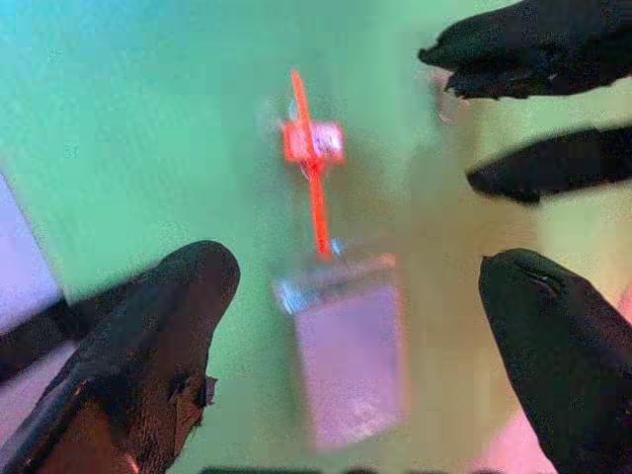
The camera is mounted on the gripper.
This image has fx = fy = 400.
How far from the camera would you say the surface at (244, 148) is, in mm? Digits only.

158

How far from the camera would you say the surface at (106, 186) is, in mm? Digits only.

137

How far from the camera would you say the surface at (116, 393) is, in mm? Digits only.

57

